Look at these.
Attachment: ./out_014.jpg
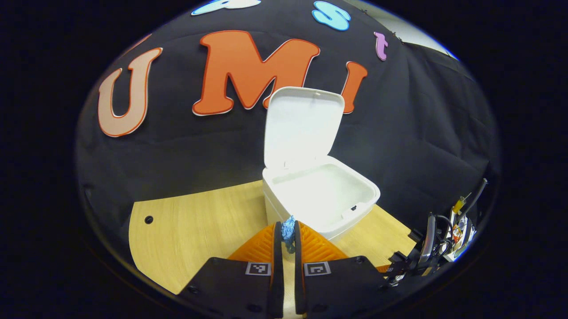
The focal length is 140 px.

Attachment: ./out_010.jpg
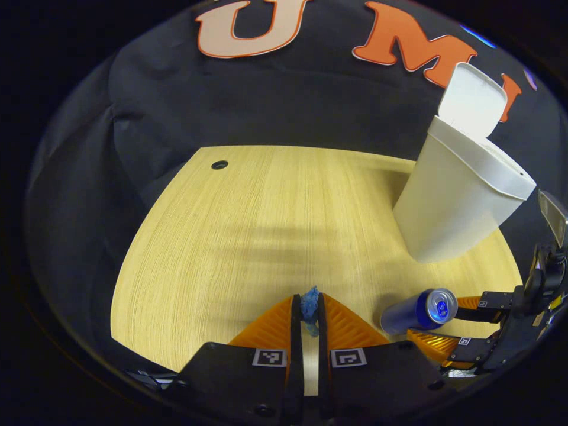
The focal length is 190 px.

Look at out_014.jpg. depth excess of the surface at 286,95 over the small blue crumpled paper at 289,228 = 9.6 cm
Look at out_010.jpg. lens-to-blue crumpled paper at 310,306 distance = 11.1 cm
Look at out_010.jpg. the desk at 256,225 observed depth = 34.2 cm
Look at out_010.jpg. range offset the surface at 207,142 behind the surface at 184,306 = 33.1 cm
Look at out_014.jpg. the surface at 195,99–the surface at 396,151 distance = 85.9 cm
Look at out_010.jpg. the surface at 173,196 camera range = 40.2 cm
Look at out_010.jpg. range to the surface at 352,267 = 28.0 cm
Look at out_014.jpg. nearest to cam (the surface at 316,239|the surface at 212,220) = the surface at 316,239
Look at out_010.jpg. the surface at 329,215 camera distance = 35.9 cm
